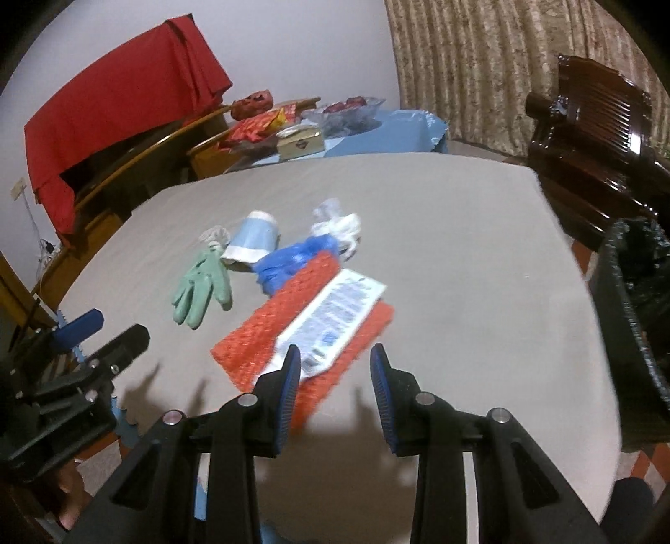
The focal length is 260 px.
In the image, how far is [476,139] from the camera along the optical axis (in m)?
1.728

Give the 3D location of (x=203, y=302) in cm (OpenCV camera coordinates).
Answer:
(-16.2, 2.2, 28.8)

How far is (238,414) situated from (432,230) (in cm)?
29.6

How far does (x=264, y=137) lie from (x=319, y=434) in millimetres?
754

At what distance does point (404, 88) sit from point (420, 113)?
174.8cm

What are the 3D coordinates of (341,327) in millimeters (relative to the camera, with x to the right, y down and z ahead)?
(5, 34, 206)

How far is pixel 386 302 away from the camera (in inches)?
9.60

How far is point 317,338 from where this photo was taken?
200 millimetres

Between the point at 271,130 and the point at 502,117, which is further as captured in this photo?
the point at 502,117

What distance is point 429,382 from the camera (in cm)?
18.1

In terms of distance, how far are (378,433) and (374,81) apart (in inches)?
101.67

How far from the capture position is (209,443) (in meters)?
0.062

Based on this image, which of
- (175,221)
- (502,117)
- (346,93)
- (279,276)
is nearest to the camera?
(279,276)

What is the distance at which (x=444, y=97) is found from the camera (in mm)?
1671

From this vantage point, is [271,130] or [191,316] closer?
[191,316]

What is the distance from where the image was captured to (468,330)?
7.93 inches

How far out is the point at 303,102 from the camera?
1.215m

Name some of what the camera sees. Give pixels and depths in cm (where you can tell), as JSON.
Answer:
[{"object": "black-lined bin", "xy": [628, 335]}, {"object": "mesh", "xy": [267, 335]}, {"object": "glove", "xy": [200, 285], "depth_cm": 30.1}]
